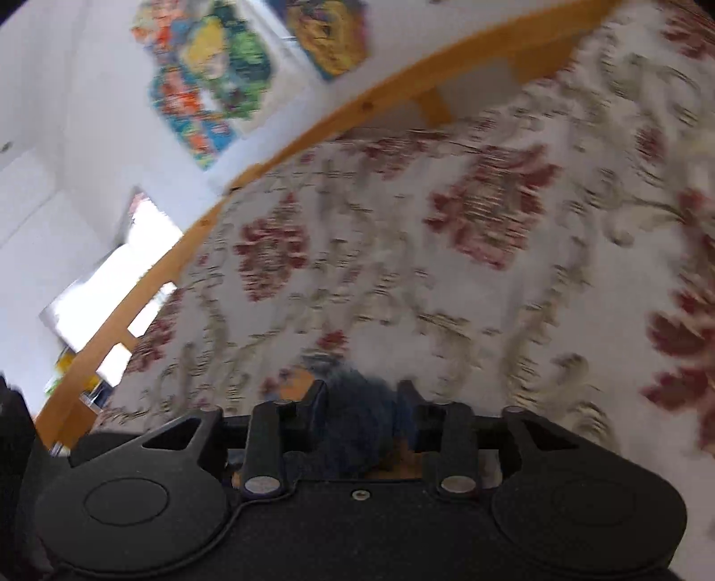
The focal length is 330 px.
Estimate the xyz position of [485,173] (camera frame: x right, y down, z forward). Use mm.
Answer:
(136, -148, 332)

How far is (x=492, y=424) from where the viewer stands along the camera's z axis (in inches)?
3.25

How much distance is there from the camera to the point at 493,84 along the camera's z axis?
438mm

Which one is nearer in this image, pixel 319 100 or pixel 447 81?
pixel 447 81

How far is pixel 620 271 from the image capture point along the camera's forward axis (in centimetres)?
19.2

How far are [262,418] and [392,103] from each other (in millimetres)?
614

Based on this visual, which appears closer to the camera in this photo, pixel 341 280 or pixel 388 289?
pixel 388 289

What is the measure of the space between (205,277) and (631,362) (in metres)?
0.62

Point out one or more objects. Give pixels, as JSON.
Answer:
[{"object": "bright window", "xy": [112, 286]}, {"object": "pants", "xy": [362, 402]}]

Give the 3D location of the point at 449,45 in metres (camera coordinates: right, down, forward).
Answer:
(0.145, -0.440, 0.421)

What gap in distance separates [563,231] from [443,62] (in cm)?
40.2

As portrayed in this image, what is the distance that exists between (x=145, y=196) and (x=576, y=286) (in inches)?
62.02

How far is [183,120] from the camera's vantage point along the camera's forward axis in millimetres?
815

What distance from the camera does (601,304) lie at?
193 millimetres

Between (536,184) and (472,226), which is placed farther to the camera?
(472,226)

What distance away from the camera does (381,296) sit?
1.212 ft

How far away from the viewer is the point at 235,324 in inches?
19.61

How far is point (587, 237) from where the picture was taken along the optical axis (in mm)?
226
